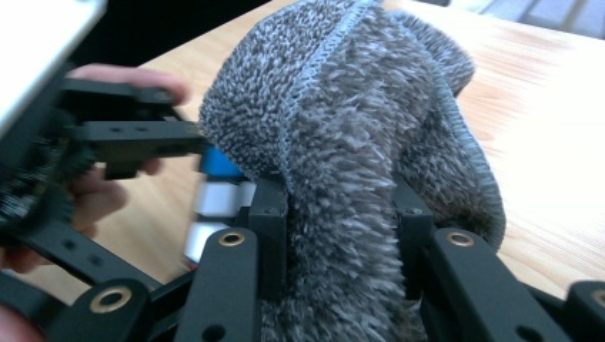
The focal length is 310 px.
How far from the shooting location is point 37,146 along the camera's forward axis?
114mm

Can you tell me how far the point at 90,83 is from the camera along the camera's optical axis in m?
0.13

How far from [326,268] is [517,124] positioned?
0.31 meters

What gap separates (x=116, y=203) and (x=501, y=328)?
186 millimetres

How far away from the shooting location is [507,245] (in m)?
0.22

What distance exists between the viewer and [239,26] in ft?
1.59

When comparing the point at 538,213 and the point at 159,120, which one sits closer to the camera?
the point at 159,120

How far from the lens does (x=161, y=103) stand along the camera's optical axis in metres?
0.15

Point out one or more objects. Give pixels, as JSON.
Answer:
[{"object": "grey cloth", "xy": [357, 143]}]

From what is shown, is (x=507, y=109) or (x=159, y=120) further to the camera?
(x=507, y=109)

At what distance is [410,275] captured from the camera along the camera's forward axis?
74mm

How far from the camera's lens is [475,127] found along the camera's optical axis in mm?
296

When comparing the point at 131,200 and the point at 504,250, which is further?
the point at 131,200

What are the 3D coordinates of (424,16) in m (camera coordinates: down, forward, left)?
(-0.230, 0.458, -0.183)

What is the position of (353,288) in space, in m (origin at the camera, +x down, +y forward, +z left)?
(0.026, 0.069, -0.011)

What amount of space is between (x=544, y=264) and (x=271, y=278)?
218 mm

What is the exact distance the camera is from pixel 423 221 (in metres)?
0.07

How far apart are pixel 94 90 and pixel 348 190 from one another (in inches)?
4.82
